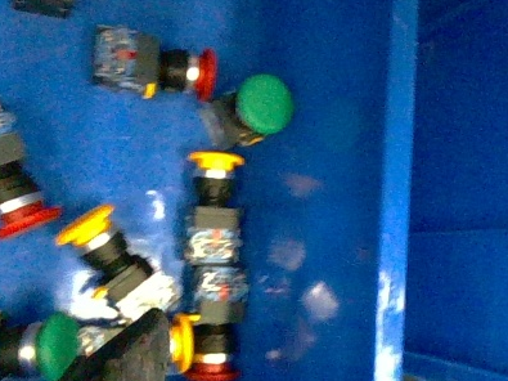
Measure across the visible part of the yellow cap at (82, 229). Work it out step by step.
Physical size: about 3.6 cm
Endpoints: (59, 245), (113, 210)
Apparent size = sqrt((113 - 59)^2 + (245 - 210)^2) = 64 px
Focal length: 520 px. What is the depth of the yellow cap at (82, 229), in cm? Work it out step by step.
Distance from the camera = focal length * physical size / apparent size = 520 * 3.6 / 64 = 29.2 cm
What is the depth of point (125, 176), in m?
0.335
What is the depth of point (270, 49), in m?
0.375
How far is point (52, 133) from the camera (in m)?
0.313
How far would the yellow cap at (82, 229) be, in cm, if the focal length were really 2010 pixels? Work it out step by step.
Distance from the camera = focal length * physical size / apparent size = 2010 * 3.6 / 64 = 113.1 cm
